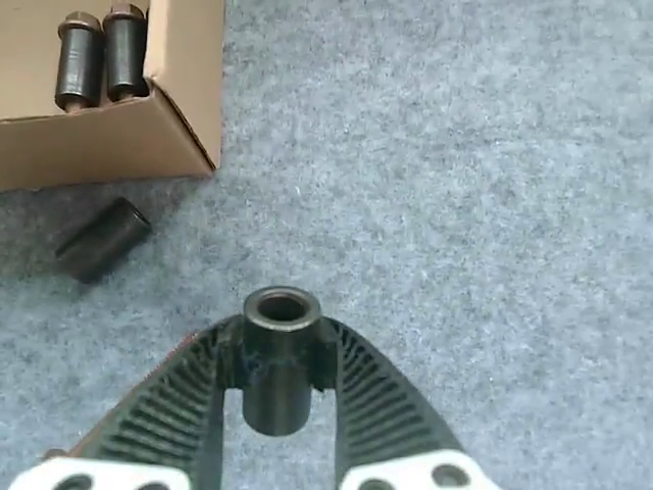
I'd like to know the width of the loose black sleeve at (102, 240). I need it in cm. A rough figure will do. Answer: 2cm
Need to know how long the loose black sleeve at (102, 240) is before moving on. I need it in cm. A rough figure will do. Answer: 4cm
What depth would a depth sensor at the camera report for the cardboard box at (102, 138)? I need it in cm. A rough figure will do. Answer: 16cm
